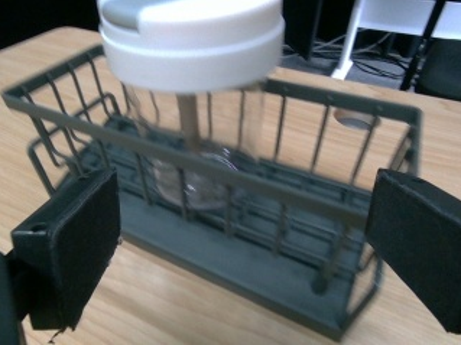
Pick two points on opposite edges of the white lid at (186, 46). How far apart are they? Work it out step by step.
Real span ≈ 7.4 cm
Edges: (104, 46), (281, 46)
Span in the image = 281 − 104 = 177 px
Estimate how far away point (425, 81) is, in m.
0.78
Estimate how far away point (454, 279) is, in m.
0.06
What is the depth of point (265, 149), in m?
0.31
